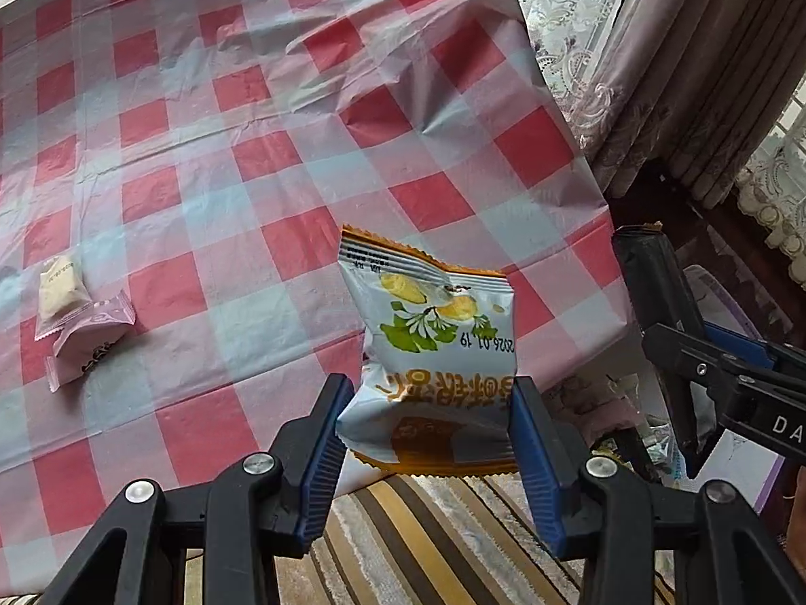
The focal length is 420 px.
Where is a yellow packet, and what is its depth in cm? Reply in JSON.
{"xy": [429, 407], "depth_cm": 10.2}
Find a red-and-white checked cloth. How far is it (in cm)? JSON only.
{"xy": [184, 115], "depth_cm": 35.4}
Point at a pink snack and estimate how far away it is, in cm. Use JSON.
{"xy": [86, 336], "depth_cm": 20.5}
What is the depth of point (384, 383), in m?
0.102
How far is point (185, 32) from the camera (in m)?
0.371
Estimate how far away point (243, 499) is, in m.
0.065
